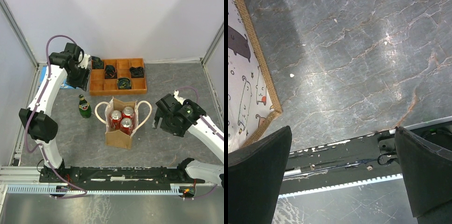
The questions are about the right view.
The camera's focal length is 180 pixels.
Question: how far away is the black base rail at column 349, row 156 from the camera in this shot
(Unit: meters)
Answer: about 0.376 m

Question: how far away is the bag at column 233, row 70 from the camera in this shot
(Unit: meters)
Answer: about 0.223 m

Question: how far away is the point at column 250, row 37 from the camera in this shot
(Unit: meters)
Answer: about 0.279 m

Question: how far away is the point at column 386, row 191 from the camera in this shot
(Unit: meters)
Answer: about 0.414 m

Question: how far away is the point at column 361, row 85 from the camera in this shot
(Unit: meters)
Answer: about 0.303 m

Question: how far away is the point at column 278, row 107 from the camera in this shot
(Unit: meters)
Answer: about 0.335 m

